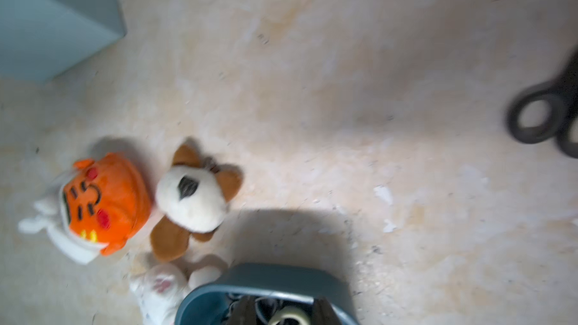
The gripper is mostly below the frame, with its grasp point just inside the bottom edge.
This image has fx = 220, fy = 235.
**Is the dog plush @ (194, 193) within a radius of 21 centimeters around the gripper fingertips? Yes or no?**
Yes

